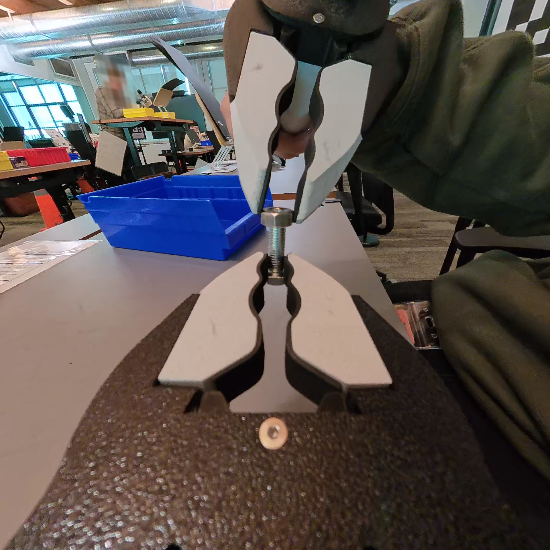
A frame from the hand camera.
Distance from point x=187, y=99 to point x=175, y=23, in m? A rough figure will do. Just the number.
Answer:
1.19
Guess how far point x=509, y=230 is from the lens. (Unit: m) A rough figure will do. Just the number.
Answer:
0.26
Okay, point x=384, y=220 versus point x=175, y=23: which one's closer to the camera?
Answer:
point x=384, y=220
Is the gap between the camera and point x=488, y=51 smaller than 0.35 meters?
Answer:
Yes
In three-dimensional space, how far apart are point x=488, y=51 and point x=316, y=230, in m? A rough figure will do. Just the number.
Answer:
0.32
